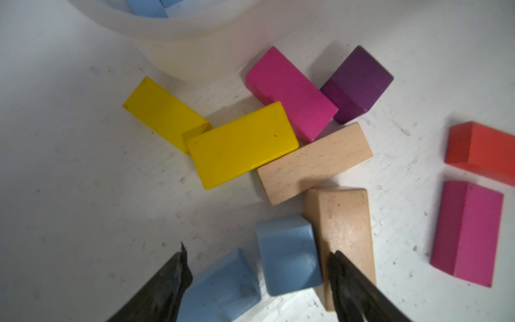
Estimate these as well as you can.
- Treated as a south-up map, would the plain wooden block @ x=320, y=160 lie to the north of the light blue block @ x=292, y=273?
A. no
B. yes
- A. no
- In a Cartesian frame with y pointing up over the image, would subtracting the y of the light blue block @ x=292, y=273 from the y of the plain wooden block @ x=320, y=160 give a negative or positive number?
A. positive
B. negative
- A. positive
